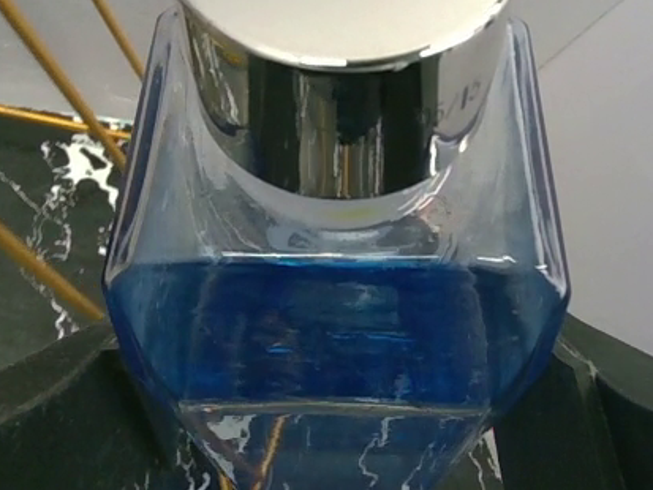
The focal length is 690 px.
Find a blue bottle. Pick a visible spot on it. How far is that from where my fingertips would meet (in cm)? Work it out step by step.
Where the fingertips would meet: pixel (338, 281), depth ≈ 14.9 cm
Blue bottle: pixel (339, 280), depth ≈ 7.7 cm
Forward = object depth - fingertip depth = 7.7 - 14.9 = -7.2 cm
Right of the fingertips ≈ 0.1 cm
Down from the fingertips ≈ -0.9 cm
Straight-line distance = √(forward² + right² + down²) = √((-7.2)² + 0.1² + (-0.9)²) = 7.3 cm
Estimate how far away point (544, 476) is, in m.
0.10
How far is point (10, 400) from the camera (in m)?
0.08
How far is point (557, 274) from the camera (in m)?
0.08
